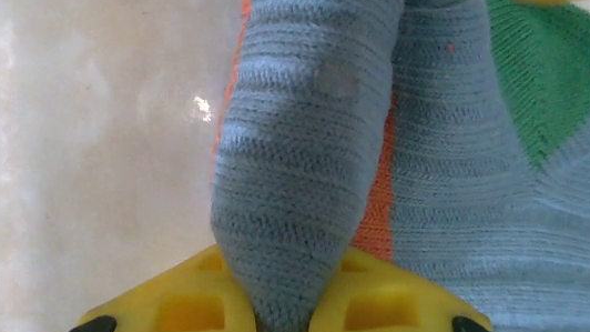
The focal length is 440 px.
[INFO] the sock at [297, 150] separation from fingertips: 3.6 cm.
